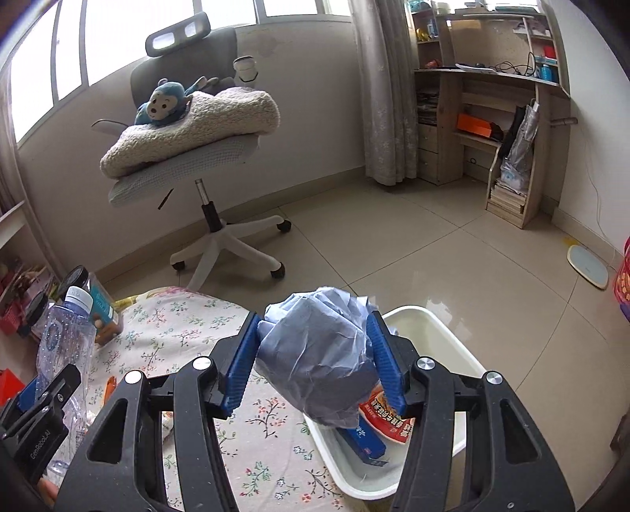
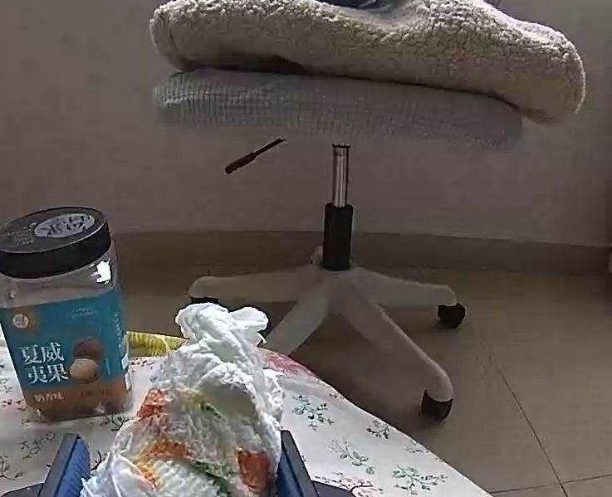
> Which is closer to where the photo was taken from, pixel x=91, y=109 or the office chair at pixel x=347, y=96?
The office chair at pixel x=347, y=96.
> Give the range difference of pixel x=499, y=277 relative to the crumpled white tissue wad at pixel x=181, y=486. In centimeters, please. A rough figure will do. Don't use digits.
One hundred twenty-three centimetres.
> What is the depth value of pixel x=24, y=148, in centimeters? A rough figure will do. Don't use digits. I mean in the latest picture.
One hundred twelve centimetres.
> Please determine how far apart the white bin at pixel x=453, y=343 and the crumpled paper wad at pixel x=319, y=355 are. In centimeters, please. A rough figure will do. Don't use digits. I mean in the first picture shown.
Twenty-seven centimetres.
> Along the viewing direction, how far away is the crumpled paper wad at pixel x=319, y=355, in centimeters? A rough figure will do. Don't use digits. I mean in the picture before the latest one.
Nine centimetres.
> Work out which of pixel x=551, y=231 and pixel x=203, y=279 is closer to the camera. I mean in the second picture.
Pixel x=203, y=279.
